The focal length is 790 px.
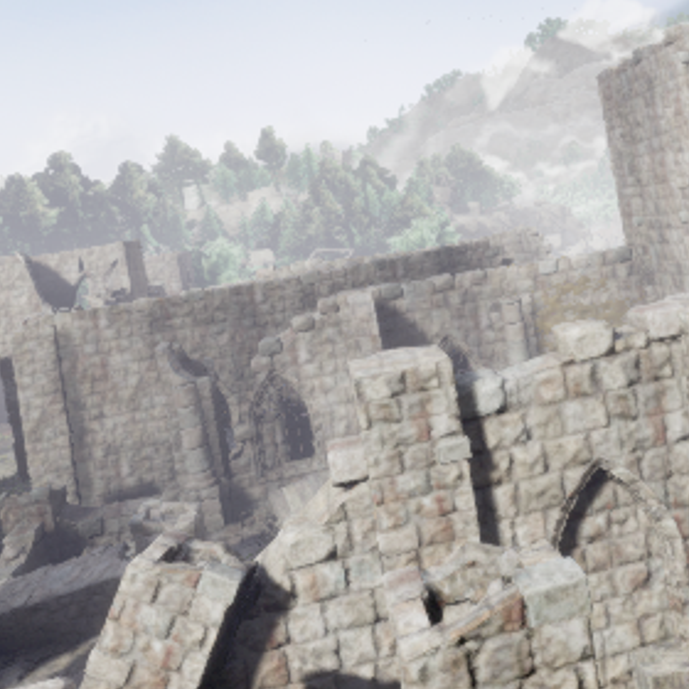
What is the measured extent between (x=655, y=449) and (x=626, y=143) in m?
16.2

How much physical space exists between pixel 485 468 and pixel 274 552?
9.96 feet

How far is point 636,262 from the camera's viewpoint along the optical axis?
24818 millimetres

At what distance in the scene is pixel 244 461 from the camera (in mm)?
25221

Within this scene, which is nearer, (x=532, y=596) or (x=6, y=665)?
(x=532, y=596)

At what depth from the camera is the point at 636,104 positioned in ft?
75.6

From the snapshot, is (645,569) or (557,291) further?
(557,291)

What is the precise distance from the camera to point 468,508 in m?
10.5

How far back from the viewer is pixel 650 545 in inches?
446

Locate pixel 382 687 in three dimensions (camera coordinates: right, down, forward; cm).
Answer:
(62, 448, 1117)

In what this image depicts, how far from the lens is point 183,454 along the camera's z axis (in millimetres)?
24795

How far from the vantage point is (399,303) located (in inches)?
976

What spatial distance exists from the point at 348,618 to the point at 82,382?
19610mm

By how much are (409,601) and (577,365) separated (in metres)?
5.49

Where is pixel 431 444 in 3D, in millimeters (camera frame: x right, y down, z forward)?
(1193, 1262, 10405)

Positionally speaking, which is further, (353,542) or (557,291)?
(557,291)

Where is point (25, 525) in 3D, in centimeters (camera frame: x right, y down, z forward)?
(-850, 483, 2495)

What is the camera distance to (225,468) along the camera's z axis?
25180 mm

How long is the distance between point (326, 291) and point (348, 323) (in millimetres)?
3958

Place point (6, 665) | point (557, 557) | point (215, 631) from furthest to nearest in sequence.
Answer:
point (6, 665) → point (215, 631) → point (557, 557)

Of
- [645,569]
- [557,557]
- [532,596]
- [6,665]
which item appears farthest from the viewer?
[6,665]

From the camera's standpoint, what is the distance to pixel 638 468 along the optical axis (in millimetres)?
10895

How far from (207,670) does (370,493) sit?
110 inches
